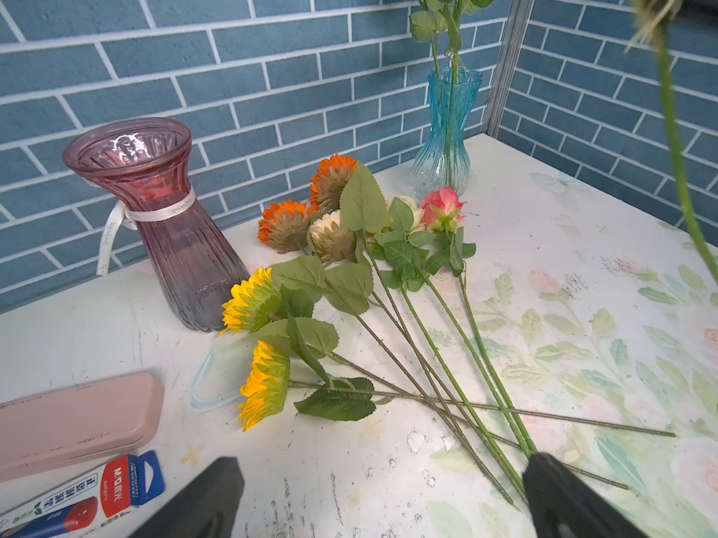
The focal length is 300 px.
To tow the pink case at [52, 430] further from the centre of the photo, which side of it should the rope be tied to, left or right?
left
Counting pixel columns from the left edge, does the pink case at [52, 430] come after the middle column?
no
